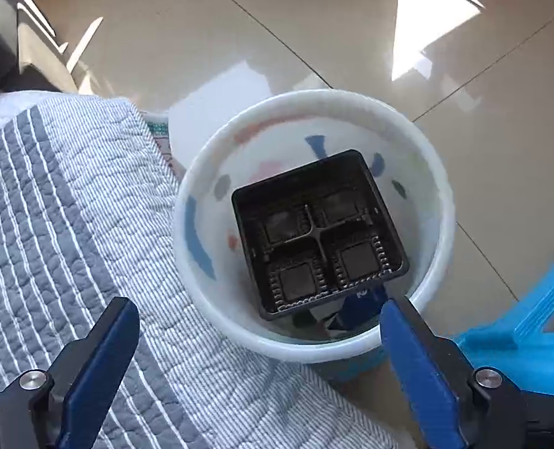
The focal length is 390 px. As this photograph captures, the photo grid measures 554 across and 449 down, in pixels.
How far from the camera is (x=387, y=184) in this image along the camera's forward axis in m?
0.327

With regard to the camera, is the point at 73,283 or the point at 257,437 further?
the point at 73,283

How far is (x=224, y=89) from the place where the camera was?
68.4 centimetres

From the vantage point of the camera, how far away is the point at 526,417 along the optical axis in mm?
60

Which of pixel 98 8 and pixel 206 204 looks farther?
pixel 98 8

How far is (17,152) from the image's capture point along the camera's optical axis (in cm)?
36.3

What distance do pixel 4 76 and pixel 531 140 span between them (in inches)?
34.74

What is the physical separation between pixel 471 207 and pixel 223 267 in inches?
16.41

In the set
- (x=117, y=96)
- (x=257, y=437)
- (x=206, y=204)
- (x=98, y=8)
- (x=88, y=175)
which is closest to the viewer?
(x=257, y=437)

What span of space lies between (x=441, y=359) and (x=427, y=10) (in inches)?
31.52

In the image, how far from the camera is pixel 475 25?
2.082ft

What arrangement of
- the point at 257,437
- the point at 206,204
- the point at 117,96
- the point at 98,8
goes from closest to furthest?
the point at 257,437
the point at 206,204
the point at 117,96
the point at 98,8

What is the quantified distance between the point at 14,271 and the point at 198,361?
21.9cm

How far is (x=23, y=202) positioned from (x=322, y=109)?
31.4 centimetres

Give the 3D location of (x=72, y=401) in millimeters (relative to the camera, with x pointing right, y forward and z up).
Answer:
(-43, 67, -38)

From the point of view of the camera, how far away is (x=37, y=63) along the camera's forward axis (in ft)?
1.704

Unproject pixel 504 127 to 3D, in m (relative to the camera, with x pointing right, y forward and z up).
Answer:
(0.389, 0.558, 0.158)

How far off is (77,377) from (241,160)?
23.8 centimetres

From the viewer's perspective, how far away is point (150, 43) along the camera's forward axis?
77.5 centimetres

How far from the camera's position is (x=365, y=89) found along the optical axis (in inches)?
24.66

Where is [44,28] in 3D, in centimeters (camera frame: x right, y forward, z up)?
(-56.0, 71.5, 46.7)

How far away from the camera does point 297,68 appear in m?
0.670

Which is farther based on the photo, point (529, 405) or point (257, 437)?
point (257, 437)
